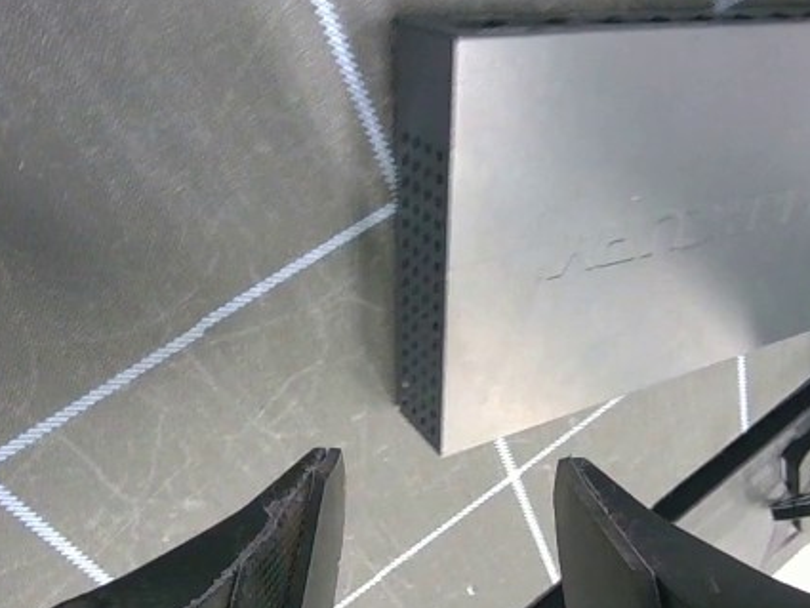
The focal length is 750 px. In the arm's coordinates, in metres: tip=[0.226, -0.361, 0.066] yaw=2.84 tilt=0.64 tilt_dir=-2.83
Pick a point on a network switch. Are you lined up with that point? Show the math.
Network switch: pixel (654, 222)
Spot straight below the gripper: (338, 357)
Gap right in the image: about 0.077 m
Gap up in the image: about 0.030 m
Image right, in the arm's axes = (cos(yaw), sin(yaw)) = (cos(2.84), sin(2.84)) = (-0.955, 0.297)
Image up, in the arm's axes = (-sin(yaw), cos(yaw)) = (-0.297, -0.955)
Move = gap right * image right + gap up * image up = 0.077 * (-0.955, 0.297) + 0.030 * (-0.297, -0.955) = (-0.082, -0.006) m
New position = tip + move = (0.226, -0.361) + (-0.082, -0.006) = (0.144, -0.367) m
Length of the move = sqrt((-0.082)^2 + (-0.006)^2) = 0.082 m
Lined up (within 0.02 m)? 0.082 >= 0.02, so no
